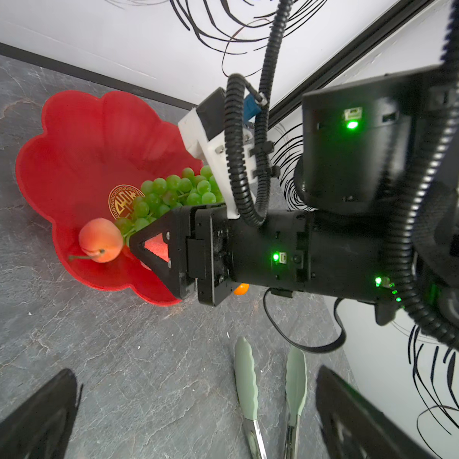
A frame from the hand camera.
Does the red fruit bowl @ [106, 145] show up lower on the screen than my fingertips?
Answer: no
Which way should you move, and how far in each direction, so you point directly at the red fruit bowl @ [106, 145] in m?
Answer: 0.115 m left, 0.032 m up
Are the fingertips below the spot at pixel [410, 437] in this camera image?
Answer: no
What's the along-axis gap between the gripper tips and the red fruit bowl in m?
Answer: 0.288 m
